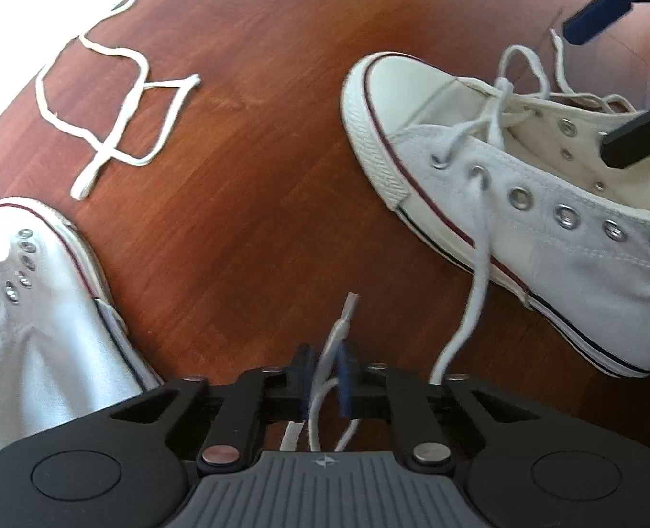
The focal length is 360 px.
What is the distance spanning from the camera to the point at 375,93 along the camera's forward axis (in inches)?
6.69

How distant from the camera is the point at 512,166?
12.6cm

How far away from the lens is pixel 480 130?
143mm

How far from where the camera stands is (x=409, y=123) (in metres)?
0.164

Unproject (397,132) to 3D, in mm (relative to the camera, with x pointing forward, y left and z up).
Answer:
(165, -35, 64)

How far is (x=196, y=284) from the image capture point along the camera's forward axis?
19.0 centimetres

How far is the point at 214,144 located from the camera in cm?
22.0

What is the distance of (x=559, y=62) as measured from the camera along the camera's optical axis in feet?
0.750

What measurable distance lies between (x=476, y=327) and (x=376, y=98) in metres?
0.128

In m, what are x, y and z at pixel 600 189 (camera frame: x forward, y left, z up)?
(0.149, -0.149, 0.041)

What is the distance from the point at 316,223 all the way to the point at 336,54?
5.72 inches

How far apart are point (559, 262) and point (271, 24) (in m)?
0.288

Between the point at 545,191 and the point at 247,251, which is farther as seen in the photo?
the point at 247,251

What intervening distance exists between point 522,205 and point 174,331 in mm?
181

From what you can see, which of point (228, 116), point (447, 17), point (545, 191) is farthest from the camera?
point (447, 17)

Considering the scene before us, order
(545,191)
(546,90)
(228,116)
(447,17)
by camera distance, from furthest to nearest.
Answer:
(447,17)
(228,116)
(546,90)
(545,191)

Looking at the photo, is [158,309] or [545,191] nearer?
[545,191]

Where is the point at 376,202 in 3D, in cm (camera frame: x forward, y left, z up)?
(19.8, -2.9, 3.5)

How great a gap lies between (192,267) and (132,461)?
0.495ft

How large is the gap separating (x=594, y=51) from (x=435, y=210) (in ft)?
1.017

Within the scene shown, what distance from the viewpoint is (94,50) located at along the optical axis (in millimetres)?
285

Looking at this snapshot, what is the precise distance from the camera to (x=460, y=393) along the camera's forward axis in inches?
3.34

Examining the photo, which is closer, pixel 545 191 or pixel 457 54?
pixel 545 191
